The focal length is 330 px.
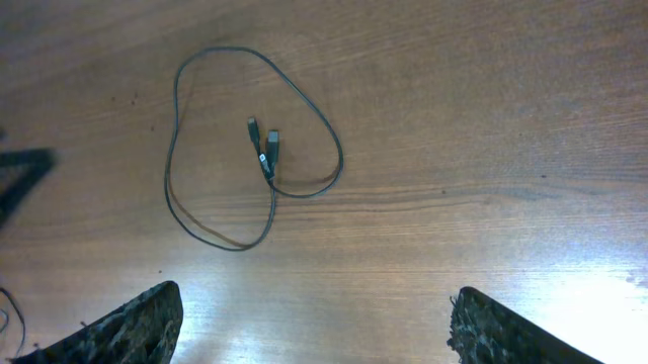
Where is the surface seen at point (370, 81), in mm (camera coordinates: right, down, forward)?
(55, -112, 367)

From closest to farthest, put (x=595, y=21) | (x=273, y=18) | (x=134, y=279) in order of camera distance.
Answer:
(x=595, y=21)
(x=273, y=18)
(x=134, y=279)

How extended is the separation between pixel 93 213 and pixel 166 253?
157 mm

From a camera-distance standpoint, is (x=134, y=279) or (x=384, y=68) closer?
(x=384, y=68)

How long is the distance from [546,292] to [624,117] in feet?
0.591

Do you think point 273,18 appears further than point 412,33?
Yes

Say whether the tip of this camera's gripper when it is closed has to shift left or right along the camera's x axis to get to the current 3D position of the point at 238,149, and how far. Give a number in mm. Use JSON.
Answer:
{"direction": "left", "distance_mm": 108}

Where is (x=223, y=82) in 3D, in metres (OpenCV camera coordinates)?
(-0.128, -0.129, 0.429)

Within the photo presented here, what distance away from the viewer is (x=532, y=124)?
0.319 m

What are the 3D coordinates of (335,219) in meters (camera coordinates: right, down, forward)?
(0.017, 0.047, 0.395)

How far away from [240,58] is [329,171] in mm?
185

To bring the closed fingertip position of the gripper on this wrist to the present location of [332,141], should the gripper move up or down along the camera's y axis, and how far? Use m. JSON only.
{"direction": "up", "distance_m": 0.082}

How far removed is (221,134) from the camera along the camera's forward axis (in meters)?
0.437

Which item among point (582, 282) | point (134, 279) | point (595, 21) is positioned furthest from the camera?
point (134, 279)

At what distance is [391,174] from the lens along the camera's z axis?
0.369 metres

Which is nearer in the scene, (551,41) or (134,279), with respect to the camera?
(551,41)

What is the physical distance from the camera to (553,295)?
327 mm

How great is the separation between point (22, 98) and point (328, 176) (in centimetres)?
56.8

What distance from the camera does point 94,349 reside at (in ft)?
0.196

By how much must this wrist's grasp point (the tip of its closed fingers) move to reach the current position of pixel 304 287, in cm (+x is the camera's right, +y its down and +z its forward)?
(-2.1, 10.1, 32.3)

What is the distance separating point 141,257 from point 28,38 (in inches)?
16.27

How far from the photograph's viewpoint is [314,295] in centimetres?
41.4

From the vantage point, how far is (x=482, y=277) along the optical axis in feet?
1.140

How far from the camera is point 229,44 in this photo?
1.380ft

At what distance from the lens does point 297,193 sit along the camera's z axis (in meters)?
0.409

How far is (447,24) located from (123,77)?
1.472 feet

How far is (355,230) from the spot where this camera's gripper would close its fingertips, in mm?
297
